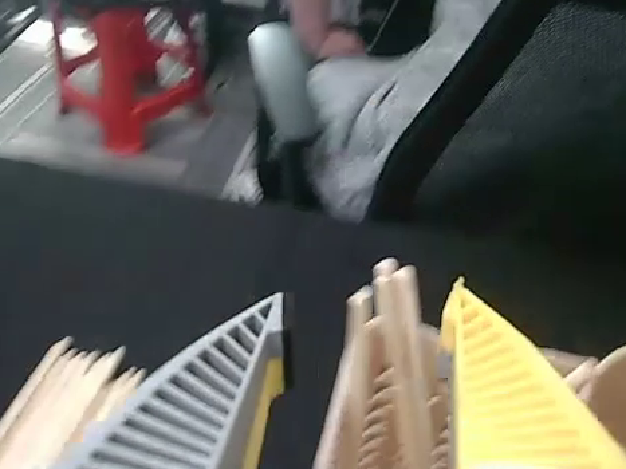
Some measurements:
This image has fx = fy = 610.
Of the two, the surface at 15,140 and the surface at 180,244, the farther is the surface at 15,140.
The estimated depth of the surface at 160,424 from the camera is 90 millimetres.
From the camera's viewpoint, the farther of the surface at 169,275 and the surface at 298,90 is the surface at 298,90.
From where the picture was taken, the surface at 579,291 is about 438 millimetres away.
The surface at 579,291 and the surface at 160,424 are 409 millimetres apart.
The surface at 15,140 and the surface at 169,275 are 1359 millimetres apart.
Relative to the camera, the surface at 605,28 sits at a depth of 427 millimetres.
